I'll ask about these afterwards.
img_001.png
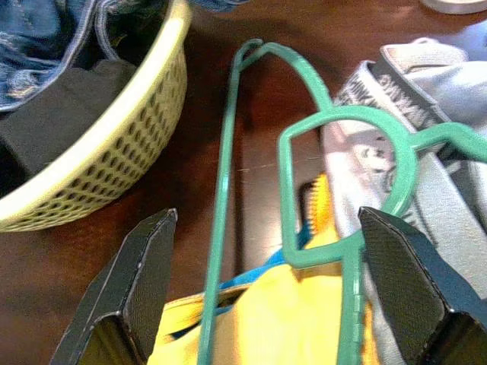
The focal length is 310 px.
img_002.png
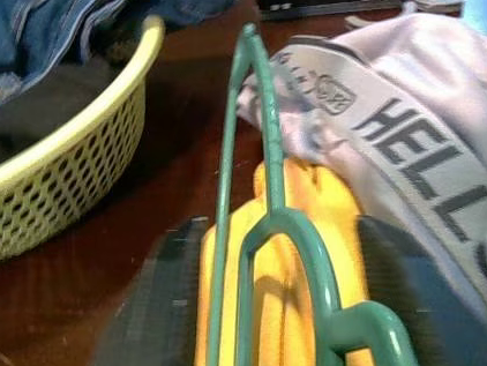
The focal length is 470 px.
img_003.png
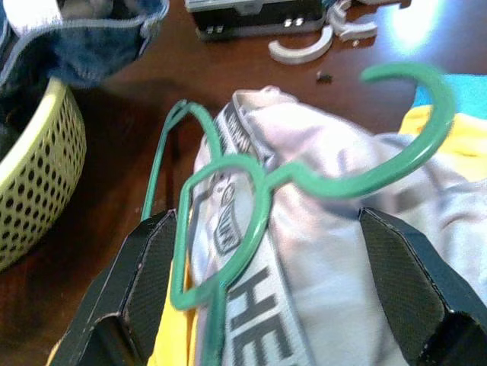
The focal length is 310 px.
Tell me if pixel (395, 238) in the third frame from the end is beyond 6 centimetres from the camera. yes
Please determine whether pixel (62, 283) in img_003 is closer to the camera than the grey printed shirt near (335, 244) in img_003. no
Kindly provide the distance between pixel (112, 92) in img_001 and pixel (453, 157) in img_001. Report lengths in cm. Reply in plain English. The real-world distance between pixel (112, 92) in img_001 and pixel (453, 157) in img_001 is approximately 16.4 centimetres.
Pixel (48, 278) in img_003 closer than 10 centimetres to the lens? no
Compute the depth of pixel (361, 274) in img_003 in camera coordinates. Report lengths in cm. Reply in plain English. The distance from the camera to pixel (361, 274) in img_003 is 10.1 centimetres.
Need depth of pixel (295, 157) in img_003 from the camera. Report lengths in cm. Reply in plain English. Pixel (295, 157) in img_003 has a depth from the camera of 14.1 centimetres.
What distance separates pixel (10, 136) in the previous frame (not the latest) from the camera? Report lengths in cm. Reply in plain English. Relative to the camera, pixel (10, 136) in the previous frame (not the latest) sits at a depth of 26.2 centimetres.
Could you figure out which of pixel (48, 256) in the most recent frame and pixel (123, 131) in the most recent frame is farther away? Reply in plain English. Between pixel (48, 256) in the most recent frame and pixel (123, 131) in the most recent frame, the more distant from the lens is pixel (123, 131) in the most recent frame.
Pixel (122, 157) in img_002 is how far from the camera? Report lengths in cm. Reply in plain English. Relative to the camera, pixel (122, 157) in img_002 sits at a depth of 32.1 centimetres.
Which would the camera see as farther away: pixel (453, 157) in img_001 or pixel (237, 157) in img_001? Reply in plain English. Measured from the camera, the farther of pixel (453, 157) in img_001 and pixel (237, 157) in img_001 is pixel (237, 157) in img_001.
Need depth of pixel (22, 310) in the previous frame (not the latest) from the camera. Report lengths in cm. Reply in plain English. The depth at pixel (22, 310) in the previous frame (not the latest) is 28.7 centimetres.
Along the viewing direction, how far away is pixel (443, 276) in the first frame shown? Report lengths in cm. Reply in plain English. The camera's distance to pixel (443, 276) in the first frame shown comes out to 7.0 centimetres.
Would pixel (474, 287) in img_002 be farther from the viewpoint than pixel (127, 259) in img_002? no
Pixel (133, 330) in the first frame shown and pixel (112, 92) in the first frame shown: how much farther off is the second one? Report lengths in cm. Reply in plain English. With pixel (133, 330) in the first frame shown set to zero depth, pixel (112, 92) in the first frame shown sits at 10.3 centimetres.
